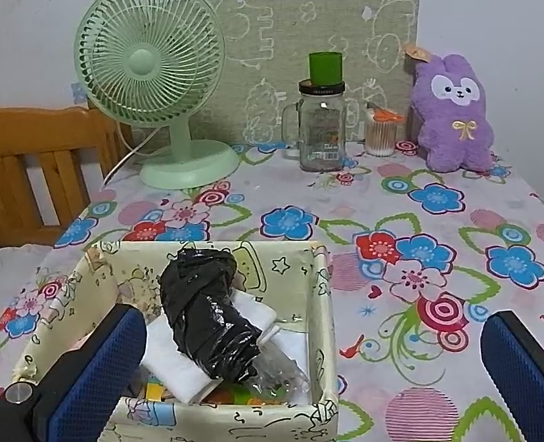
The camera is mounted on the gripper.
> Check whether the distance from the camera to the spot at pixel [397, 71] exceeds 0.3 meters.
yes
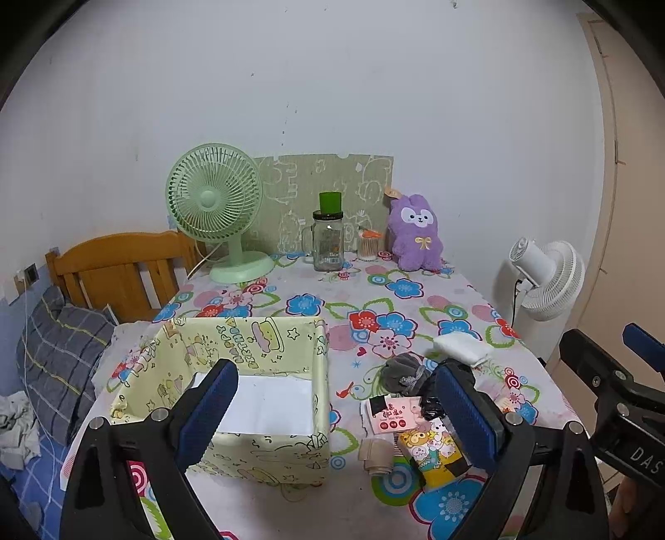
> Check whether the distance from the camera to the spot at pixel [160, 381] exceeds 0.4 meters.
no
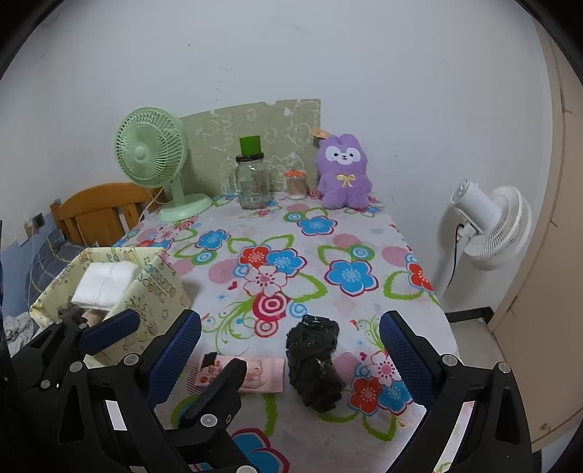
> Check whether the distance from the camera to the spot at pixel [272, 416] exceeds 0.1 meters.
yes
